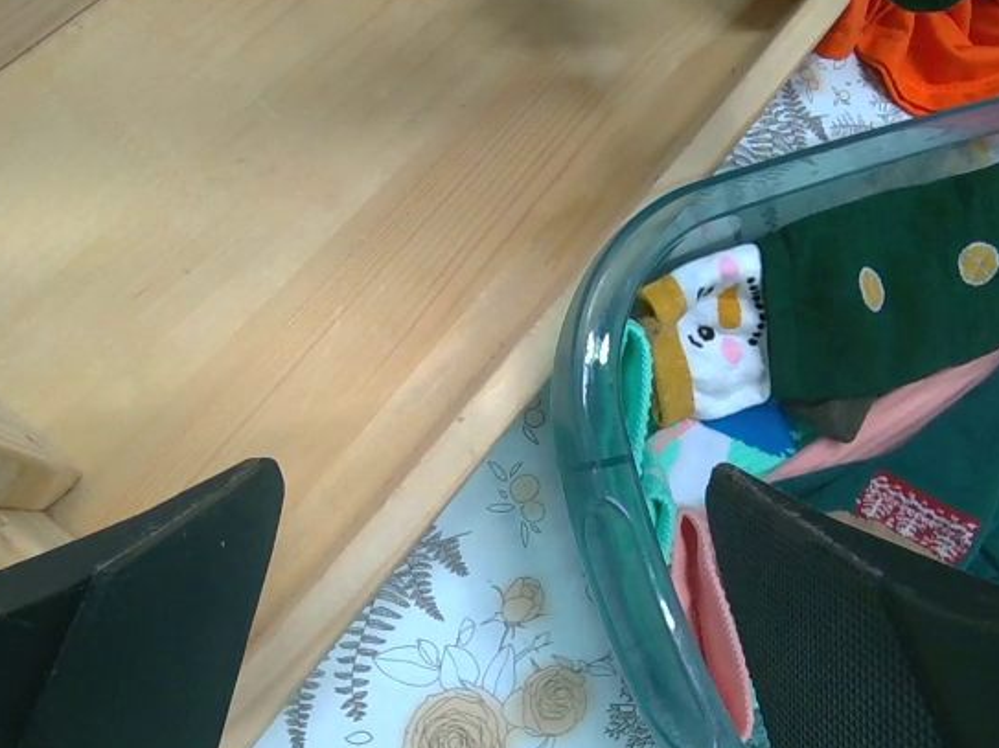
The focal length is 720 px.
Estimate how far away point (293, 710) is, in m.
0.253
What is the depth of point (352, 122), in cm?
29.3
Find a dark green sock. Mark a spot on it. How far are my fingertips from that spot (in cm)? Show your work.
Where the fingertips would meet: at (488, 480), depth: about 14.9 cm
Dark green sock: at (896, 285), depth: about 27.7 cm
Forward = object depth - fingertip depth = 27.7 - 14.9 = 12.8 cm
Right of the fingertips: about 15.7 cm
Down from the fingertips: about -5.9 cm
Distance = sqrt(forward^2 + right^2 + down^2) = sqrt(12.8^2 + 15.7^2 + (-5.9)^2) = 21.1 cm
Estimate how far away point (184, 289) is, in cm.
26.3
